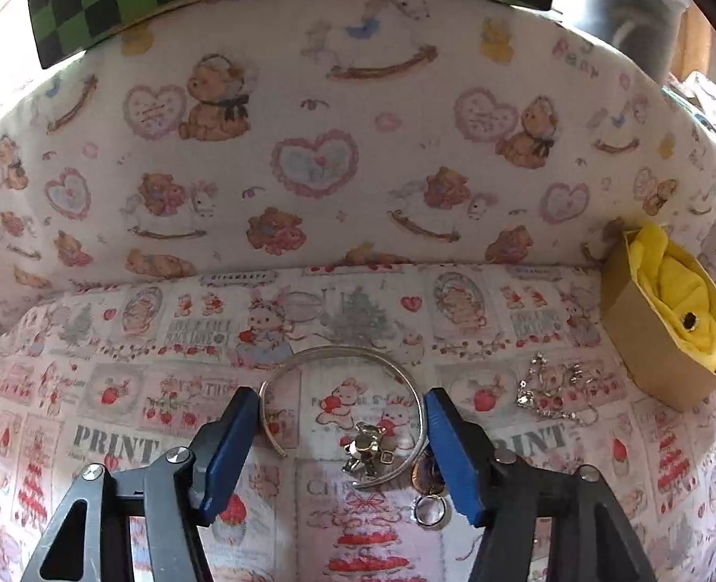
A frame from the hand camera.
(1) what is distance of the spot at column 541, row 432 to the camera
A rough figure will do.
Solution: 11cm.
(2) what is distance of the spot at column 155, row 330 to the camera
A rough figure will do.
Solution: 13cm.
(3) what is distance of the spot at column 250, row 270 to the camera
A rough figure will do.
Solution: 16cm.
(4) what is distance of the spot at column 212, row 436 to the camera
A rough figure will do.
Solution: 8cm.
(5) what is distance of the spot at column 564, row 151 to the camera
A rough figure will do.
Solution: 12cm.
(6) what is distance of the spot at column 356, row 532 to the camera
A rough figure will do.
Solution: 9cm.
